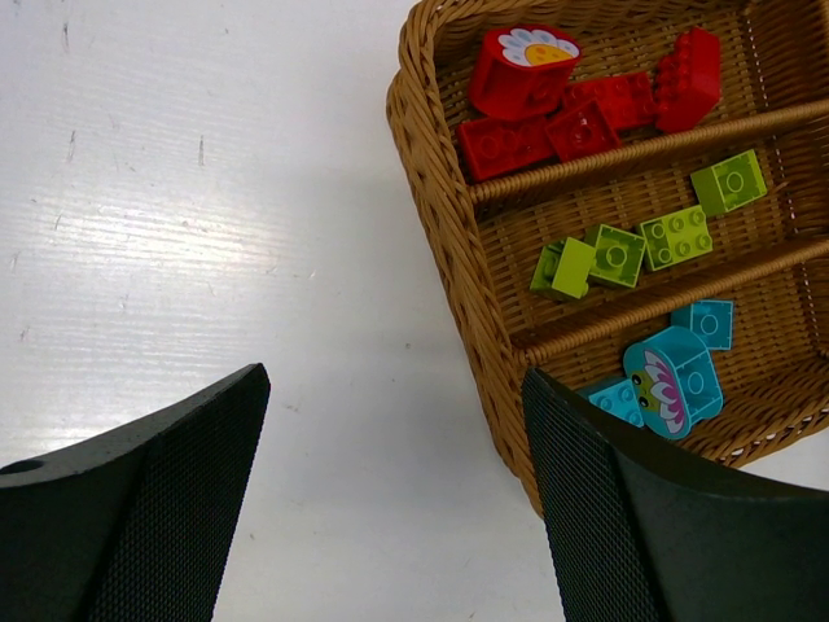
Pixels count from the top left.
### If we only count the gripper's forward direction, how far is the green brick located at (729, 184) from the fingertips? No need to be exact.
~20 cm.

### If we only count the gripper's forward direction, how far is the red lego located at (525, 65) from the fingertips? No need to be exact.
~18 cm.

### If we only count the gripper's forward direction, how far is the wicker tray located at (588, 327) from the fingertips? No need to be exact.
~9 cm.

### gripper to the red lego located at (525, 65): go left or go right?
Right.

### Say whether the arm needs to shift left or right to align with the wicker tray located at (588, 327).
Right.

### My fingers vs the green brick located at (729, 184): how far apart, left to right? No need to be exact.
21 cm to the right.

